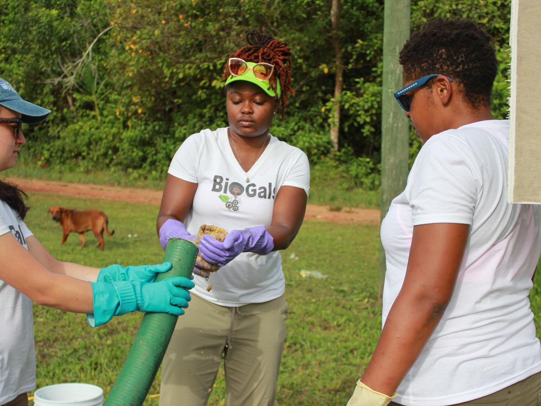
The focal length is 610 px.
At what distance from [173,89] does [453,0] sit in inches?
332

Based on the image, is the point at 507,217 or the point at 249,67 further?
the point at 249,67

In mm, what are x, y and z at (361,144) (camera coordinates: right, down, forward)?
(2581, -1672, 17413)

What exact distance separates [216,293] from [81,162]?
674 inches

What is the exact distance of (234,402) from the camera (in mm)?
2936

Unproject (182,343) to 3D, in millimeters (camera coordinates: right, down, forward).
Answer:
(-405, 645, 2801)

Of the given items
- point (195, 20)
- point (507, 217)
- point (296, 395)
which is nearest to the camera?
point (507, 217)

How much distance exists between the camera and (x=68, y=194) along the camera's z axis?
48.3ft

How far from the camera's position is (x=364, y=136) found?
17.1 metres

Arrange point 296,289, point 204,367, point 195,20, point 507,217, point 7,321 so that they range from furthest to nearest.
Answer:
point 195,20, point 296,289, point 204,367, point 7,321, point 507,217

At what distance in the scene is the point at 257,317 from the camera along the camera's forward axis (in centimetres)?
289

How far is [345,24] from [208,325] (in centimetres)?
1437

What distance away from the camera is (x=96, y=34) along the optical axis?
2036 cm

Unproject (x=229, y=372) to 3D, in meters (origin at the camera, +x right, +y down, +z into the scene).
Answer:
(-0.20, 0.81, 2.94)

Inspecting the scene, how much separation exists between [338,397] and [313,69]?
43.0 feet

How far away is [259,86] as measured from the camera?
2.91m

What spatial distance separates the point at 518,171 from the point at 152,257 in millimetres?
6840

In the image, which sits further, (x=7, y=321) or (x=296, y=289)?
(x=296, y=289)

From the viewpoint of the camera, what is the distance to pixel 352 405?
5.90 ft

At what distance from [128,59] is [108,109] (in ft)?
8.73

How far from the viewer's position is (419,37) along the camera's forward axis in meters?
2.01

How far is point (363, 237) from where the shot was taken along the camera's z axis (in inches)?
395

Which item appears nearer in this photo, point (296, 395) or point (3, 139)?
point (3, 139)
